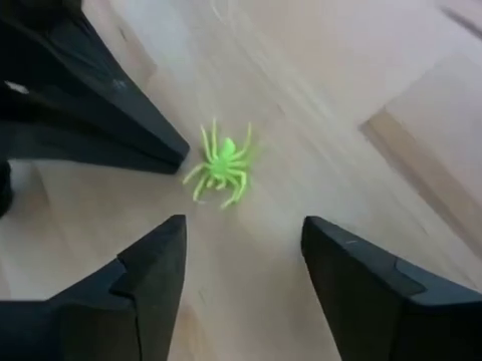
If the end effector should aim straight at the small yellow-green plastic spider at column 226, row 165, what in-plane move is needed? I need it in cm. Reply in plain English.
Jog 0.9 centimeters to the left and 1.6 centimeters up.
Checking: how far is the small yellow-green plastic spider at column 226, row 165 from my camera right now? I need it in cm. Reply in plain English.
About 12.7 centimeters from the camera.
